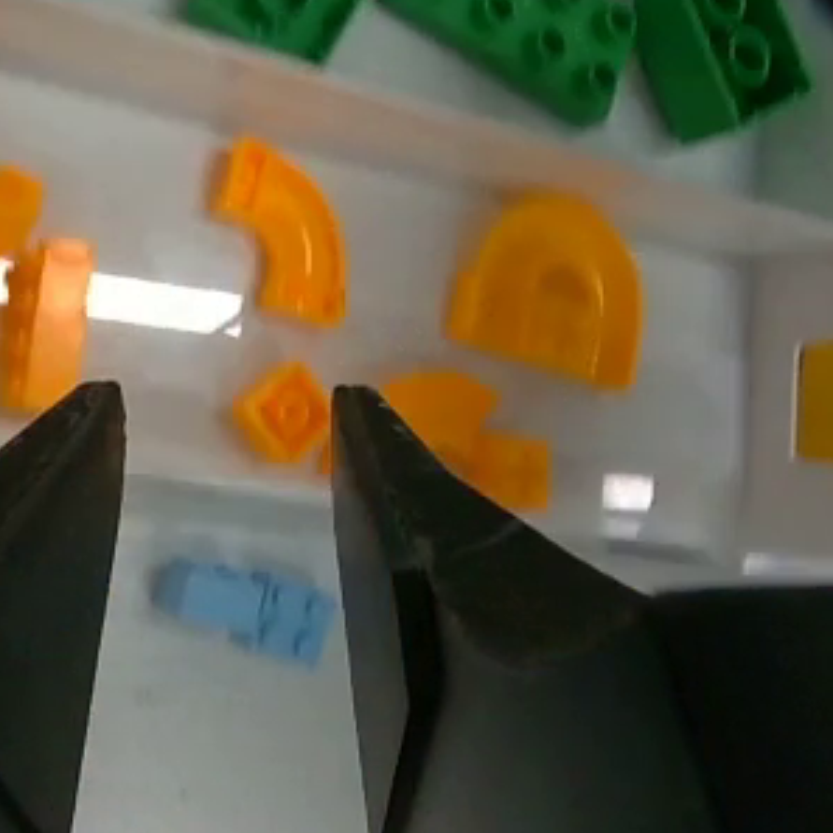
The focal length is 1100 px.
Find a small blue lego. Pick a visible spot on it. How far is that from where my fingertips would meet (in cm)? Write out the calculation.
Where the fingertips would meet: at (241, 407), depth ≈ 14.9 cm
Small blue lego: at (273, 615), depth ≈ 21.8 cm
Ahead = object depth − fingertip depth = 21.8 − 14.9 = 6.9 cm
Right of the fingertips ≈ 0.4 cm
Down from the fingertips ≈ 4.9 cm
Straight-line distance = √(ahead² + right² + down²) = √(6.9² + 0.4² + 4.9²) = 8.5 cm
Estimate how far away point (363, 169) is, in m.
0.25
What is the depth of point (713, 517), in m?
0.28
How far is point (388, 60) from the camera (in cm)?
25.4
